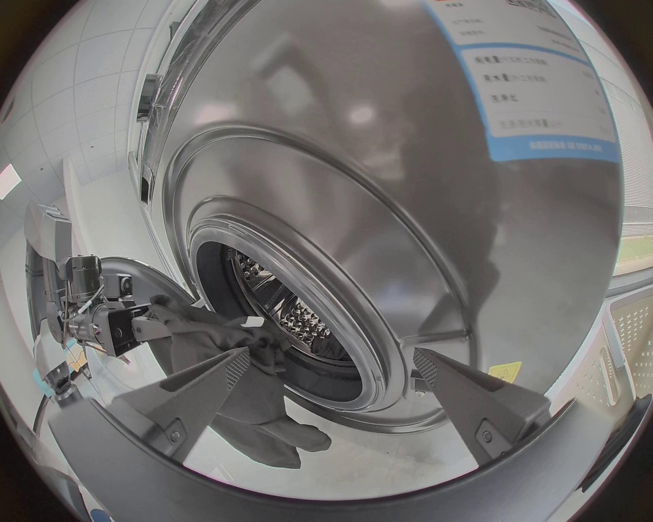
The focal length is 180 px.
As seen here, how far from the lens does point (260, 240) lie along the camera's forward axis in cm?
11.6

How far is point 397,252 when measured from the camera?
70mm

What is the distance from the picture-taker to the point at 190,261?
0.224 m

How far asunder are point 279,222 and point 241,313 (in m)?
0.305

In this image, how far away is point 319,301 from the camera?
0.113 meters

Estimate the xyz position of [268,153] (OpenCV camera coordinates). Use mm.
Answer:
(-29, -53, 76)

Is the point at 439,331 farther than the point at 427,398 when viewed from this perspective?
No

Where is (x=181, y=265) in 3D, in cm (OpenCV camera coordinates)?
(-27.8, 0.8, 28.0)

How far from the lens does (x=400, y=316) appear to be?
0.090 meters

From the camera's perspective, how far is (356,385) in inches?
9.23

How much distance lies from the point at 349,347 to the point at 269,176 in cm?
12.4

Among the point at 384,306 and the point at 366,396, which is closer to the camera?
the point at 384,306

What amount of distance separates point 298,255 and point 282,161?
0.055m

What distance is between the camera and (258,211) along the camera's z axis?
0.108m

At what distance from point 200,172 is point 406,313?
0.600ft

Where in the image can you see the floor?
(340,469)

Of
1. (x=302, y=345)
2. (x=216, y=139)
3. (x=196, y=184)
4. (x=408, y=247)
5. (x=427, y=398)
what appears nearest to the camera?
(x=408, y=247)

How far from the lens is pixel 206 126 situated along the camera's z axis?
0.083 meters
